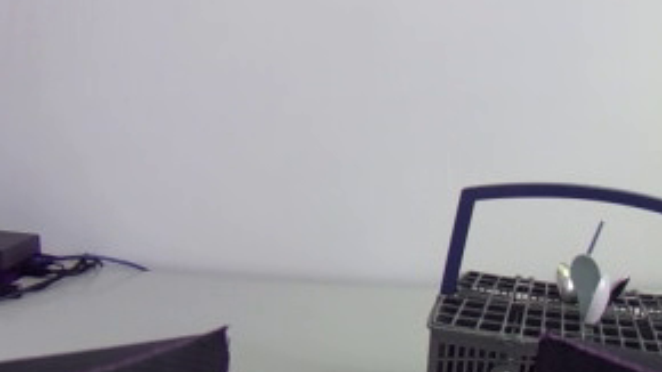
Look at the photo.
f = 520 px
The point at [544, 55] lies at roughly 29.6 in from the camera.
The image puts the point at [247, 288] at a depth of 29.7 in.
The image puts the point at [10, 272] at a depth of 27.1 in.
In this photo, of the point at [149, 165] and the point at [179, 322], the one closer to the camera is the point at [179, 322].
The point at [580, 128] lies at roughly 30.0 in from the camera.
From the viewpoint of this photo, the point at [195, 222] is 31.8 in away.
